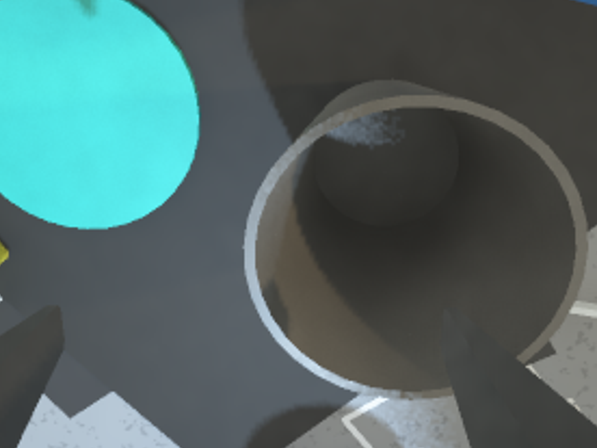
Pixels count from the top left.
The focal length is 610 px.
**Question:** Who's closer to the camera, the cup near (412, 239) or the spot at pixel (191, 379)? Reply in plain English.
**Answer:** the cup near (412, 239)

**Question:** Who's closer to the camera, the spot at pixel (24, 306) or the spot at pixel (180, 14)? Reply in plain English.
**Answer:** the spot at pixel (180, 14)

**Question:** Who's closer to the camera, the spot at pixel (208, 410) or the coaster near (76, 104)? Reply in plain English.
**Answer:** the coaster near (76, 104)

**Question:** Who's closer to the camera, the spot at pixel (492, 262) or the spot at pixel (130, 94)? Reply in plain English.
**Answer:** the spot at pixel (492, 262)

